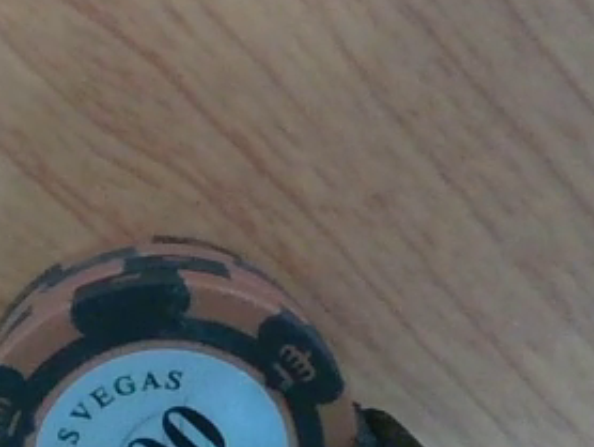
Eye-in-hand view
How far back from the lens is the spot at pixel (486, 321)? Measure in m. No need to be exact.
0.10
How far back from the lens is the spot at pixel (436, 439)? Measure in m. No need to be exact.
0.11
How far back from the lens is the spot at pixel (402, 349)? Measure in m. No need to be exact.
0.10
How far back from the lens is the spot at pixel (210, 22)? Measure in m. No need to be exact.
0.09
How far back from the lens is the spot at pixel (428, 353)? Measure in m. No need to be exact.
0.10
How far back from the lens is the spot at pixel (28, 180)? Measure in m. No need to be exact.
0.09
